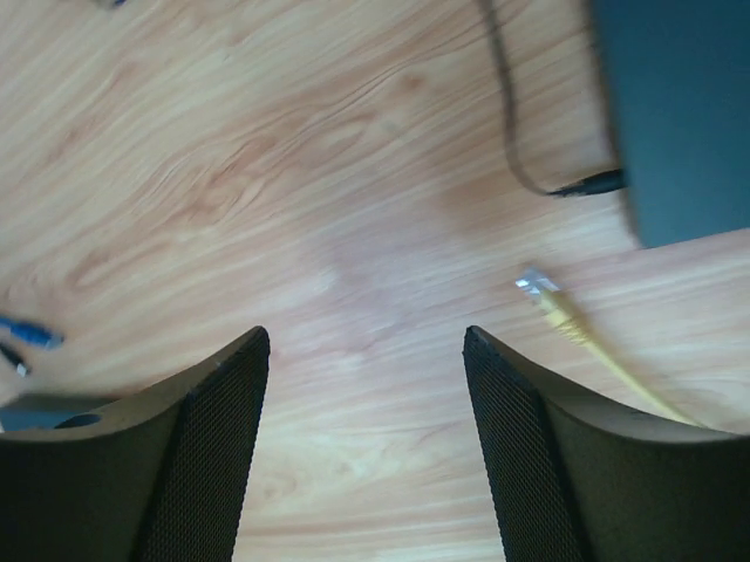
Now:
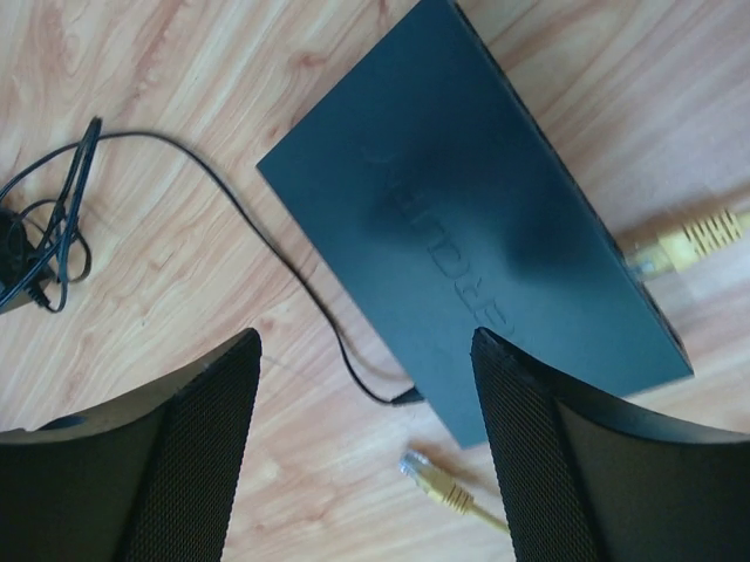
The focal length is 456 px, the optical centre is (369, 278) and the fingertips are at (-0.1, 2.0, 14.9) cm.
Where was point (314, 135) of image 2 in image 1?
out of view
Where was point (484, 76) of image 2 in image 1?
out of view
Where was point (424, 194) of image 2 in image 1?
out of view
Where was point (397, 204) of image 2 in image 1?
out of view
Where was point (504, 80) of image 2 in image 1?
out of view
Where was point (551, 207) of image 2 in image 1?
out of view
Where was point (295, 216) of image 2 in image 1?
out of view
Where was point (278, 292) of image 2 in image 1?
[448, 39]
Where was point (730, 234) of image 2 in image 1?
out of view
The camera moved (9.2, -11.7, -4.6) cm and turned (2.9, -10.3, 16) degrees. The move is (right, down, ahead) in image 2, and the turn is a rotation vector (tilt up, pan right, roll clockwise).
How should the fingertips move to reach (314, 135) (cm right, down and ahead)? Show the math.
In image 1: out of view, so can't triangulate
Estimated depth ~ 17.8 cm
Right of the camera = (x - centre x) * depth / focal length = (314 - 369) * 17.8 / 456 = -2.1 cm
Down from the camera = (y - centre y) * depth / focal length = (135 - 278) * 17.8 / 456 = -5.6 cm
From the fingertips = (right, down, depth) - fingertips = (-2.1, -5.6, 17.8) - (-0.1, 2.0, 14.9) = (-2.0, -7.6, 2.9) cm
Is that point where the fingertips would close? no
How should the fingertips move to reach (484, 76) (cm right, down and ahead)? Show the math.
In image 1: out of view, so can't triangulate
Estimated depth ~ 14.7 cm
Right of the camera = (x - centre x) * depth / focal length = (484 - 369) * 14.7 / 456 = 3.7 cm
Down from the camera = (y - centre y) * depth / focal length = (76 - 278) * 14.7 / 456 = -6.5 cm
From the fingertips = (right, down, depth) - fingertips = (3.7, -6.5, 14.7) - (-0.1, 2.0, 14.9) = (3.8, -8.5, -0.2) cm
Is that point where the fingertips would close? no
